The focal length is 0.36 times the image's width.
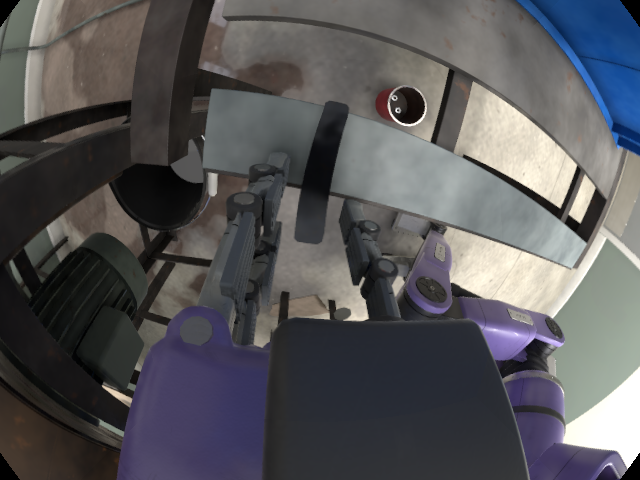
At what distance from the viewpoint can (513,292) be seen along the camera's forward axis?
109.2 cm

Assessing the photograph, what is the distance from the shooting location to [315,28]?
0.438 m

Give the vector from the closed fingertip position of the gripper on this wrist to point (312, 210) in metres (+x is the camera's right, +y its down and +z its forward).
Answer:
(-0.001, -0.009, 0.015)

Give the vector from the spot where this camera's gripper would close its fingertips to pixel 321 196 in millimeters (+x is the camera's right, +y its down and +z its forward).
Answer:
(5, -19, 9)

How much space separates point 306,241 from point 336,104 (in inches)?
4.11

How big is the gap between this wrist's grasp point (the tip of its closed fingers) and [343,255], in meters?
0.703

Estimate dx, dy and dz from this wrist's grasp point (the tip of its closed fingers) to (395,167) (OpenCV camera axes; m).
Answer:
(0.059, -0.040, 0.001)

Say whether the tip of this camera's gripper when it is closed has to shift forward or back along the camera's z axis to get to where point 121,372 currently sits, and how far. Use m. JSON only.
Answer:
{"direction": "forward", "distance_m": 0.034}

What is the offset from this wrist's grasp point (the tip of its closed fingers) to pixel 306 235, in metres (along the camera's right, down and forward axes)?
(-0.006, 0.009, 0.026)

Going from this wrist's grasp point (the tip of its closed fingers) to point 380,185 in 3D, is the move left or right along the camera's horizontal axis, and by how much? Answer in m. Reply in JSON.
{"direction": "right", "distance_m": 0.049}

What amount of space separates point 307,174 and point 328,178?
1.5 centimetres

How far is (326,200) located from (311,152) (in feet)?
0.120

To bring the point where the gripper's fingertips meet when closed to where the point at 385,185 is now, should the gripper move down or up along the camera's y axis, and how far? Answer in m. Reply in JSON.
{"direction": "up", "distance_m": 0.028}

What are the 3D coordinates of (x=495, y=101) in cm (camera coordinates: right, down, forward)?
(60.3, -47.6, 53.1)

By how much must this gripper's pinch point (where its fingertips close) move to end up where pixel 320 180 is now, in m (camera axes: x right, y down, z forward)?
(0.005, -0.029, 0.003)

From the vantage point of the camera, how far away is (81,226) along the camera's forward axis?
698mm

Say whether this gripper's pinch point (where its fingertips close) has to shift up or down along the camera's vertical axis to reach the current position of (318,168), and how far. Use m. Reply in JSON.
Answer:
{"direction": "up", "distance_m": 0.036}

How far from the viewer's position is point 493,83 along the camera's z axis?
0.115 meters

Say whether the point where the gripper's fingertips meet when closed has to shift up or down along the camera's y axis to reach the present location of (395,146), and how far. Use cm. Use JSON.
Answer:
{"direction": "up", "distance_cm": 5.3}

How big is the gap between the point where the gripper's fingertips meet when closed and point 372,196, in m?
0.050
